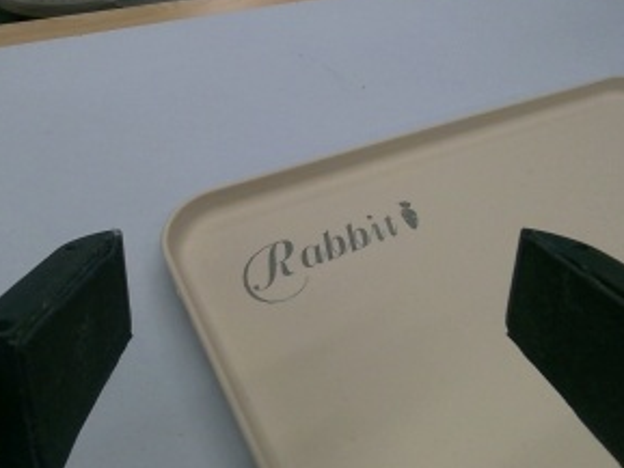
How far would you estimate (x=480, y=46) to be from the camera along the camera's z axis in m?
0.409

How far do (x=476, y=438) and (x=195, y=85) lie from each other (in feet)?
0.899

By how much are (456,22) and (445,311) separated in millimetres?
333

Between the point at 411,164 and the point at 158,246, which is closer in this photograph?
the point at 158,246

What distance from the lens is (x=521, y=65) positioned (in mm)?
389

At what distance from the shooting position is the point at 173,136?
0.922 feet

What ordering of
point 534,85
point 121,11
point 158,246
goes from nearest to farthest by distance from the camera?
point 158,246 < point 534,85 < point 121,11

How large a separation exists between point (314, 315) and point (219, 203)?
0.078m

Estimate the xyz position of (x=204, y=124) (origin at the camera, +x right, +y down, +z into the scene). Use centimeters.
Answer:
(-6.9, -7.0, 29.3)

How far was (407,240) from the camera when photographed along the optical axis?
0.239 meters

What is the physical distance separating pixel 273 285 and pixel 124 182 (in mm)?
107

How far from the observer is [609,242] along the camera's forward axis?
253mm

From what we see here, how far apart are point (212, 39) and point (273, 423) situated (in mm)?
317

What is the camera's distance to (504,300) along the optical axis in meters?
0.219

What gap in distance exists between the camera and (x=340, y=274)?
0.219 meters

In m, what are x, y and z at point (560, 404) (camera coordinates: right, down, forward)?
(0.094, 0.065, 0.188)

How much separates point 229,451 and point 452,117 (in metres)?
0.256

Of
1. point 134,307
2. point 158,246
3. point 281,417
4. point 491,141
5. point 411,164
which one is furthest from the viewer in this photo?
point 491,141

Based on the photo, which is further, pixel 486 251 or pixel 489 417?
pixel 486 251

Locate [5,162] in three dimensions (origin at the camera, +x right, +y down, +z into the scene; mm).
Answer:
(-175, -41, 251)

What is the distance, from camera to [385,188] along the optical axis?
0.264 m

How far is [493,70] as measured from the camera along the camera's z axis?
381 mm

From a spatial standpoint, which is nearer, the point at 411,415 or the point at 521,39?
the point at 411,415
